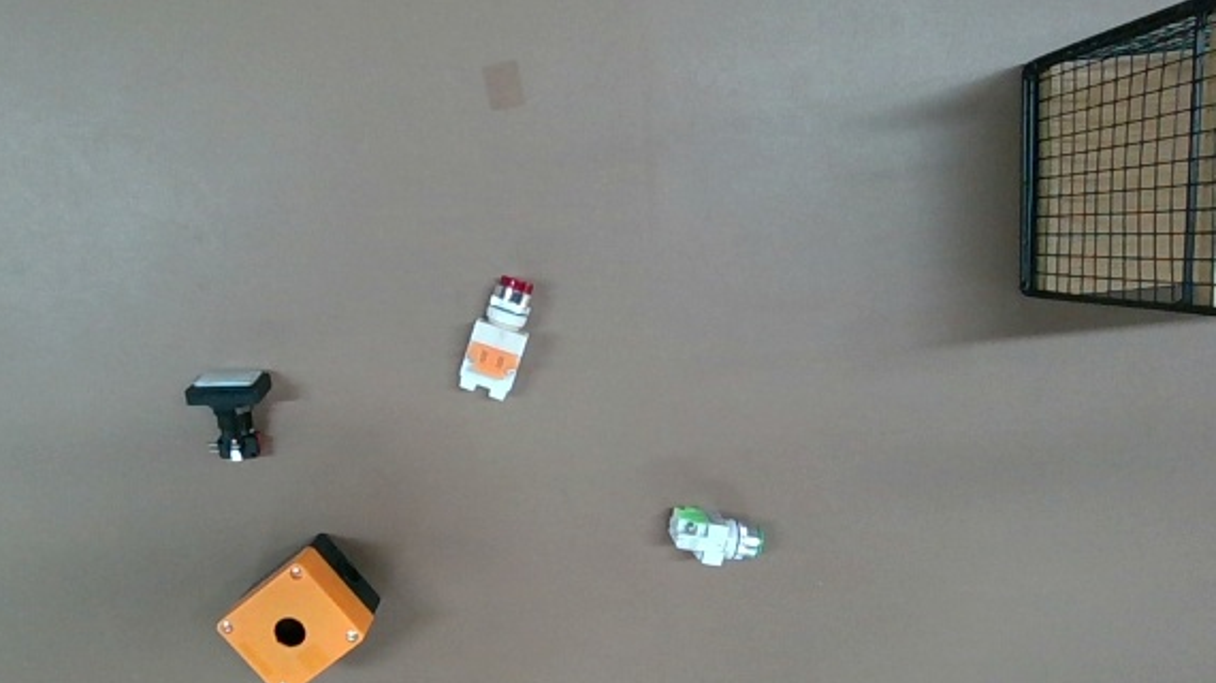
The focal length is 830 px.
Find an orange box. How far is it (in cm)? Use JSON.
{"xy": [304, 617], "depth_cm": 56.1}
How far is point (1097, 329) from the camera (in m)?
0.58
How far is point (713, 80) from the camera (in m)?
0.55
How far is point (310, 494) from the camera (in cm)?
61.0
